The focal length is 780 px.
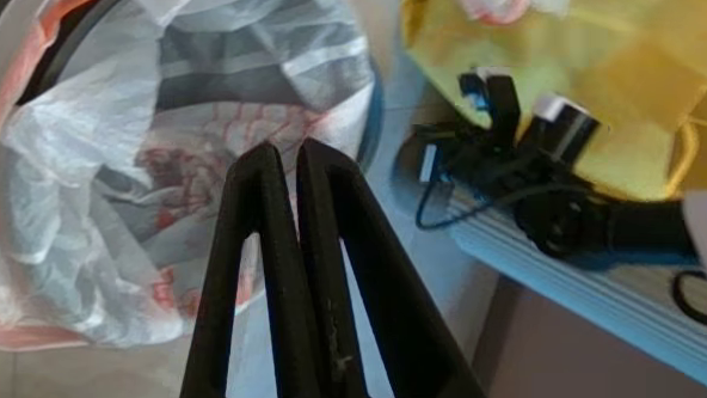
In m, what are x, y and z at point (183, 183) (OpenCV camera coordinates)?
(-0.129, -0.012, 0.567)

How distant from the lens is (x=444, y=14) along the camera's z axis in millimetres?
886

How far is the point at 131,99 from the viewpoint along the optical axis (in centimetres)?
37.1

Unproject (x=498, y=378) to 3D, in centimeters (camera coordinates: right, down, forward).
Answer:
(24.4, 31.1, 139.7)

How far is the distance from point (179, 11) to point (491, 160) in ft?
1.63

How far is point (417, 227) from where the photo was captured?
108.4 centimetres

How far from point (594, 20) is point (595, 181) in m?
0.17

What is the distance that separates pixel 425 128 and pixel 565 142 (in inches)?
10.65

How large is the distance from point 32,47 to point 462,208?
69.7 cm

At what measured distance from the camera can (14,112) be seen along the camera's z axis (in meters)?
0.35

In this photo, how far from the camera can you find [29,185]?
14.25 inches

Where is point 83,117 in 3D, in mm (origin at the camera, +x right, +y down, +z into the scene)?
(-130, -39, 355)

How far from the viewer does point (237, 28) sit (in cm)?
50.3

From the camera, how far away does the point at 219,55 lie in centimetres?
53.3

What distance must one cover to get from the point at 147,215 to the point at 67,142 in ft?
0.66

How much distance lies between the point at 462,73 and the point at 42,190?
605 millimetres

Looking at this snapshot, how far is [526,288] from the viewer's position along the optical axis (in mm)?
1322

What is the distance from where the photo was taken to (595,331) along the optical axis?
49.52 inches
